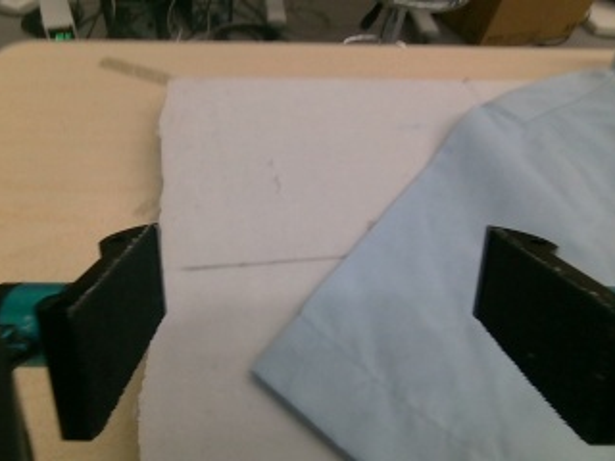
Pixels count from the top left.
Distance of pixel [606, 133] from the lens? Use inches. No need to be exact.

11 inches.

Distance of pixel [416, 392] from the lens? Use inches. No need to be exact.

6 inches.

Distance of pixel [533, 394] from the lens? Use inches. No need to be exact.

6 inches.

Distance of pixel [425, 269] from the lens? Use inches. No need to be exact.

7 inches.

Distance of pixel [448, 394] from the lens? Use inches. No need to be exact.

6 inches.

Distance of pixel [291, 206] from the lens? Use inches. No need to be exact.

8 inches.

